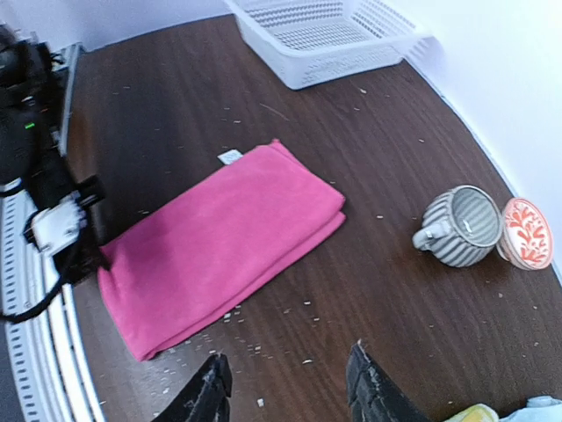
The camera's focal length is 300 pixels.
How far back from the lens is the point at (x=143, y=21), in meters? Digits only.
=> 0.584
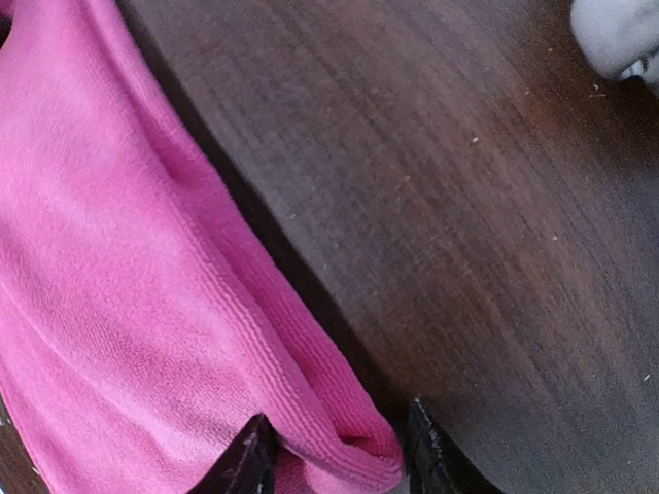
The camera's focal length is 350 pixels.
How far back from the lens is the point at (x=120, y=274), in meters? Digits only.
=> 0.092
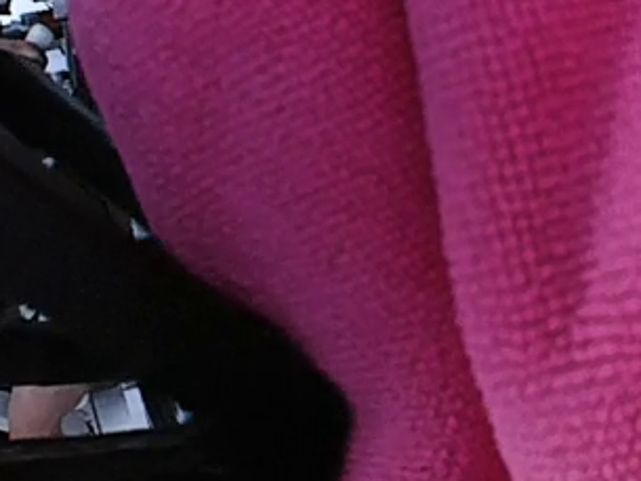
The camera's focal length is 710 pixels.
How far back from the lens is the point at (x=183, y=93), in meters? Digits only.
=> 0.064
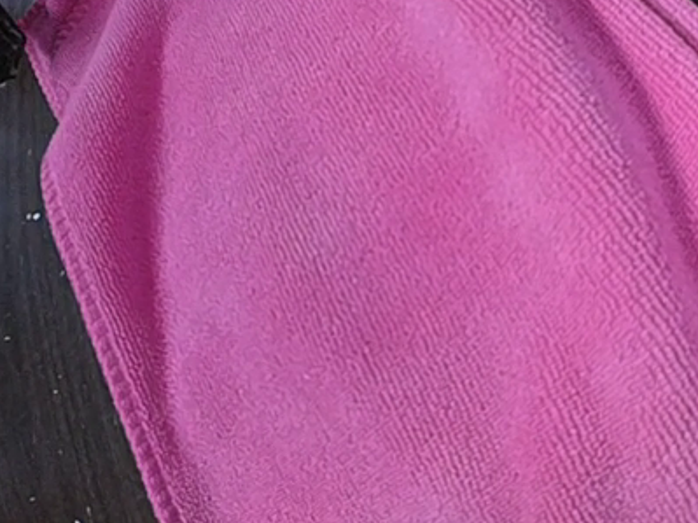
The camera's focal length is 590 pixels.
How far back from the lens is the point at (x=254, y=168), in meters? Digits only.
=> 0.124
